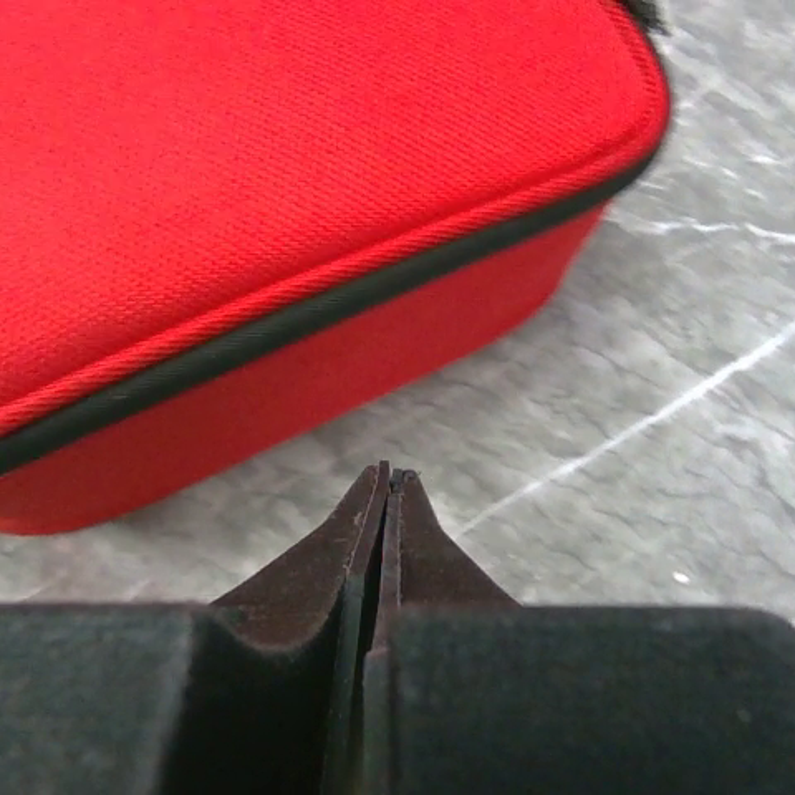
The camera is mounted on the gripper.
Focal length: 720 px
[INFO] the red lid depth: 0.14 m
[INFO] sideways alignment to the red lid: 0.07 m left
